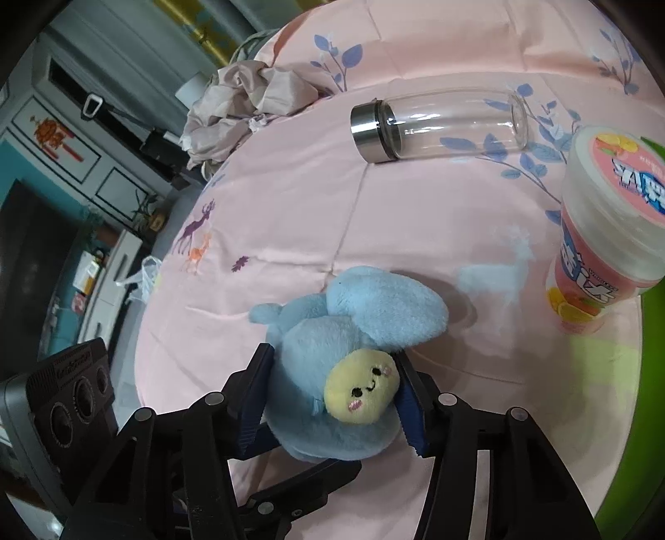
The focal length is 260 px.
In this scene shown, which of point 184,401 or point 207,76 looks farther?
point 207,76

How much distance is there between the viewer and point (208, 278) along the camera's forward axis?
30.2 centimetres

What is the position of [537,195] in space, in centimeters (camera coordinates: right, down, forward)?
(15.1, -6.2, 13.5)

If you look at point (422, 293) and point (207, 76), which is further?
point (207, 76)

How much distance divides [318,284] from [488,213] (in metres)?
0.14

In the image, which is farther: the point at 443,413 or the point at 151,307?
the point at 151,307

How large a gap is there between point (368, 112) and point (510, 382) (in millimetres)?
241

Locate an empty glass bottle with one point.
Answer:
(449, 125)

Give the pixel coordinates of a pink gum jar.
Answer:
[603, 233]

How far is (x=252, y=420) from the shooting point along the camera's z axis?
0.249 ft

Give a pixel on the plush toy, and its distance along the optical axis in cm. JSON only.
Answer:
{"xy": [374, 308], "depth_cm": 11.1}

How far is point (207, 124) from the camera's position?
1.375ft

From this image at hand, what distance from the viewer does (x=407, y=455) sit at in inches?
4.44

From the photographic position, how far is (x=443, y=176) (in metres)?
0.18

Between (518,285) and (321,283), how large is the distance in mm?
140

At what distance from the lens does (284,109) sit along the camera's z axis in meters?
0.41

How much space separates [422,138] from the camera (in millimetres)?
206

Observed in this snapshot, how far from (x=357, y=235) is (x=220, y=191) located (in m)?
0.33

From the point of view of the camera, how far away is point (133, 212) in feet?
4.54

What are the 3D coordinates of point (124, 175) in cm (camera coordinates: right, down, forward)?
(-147.5, -73.7, 126.4)
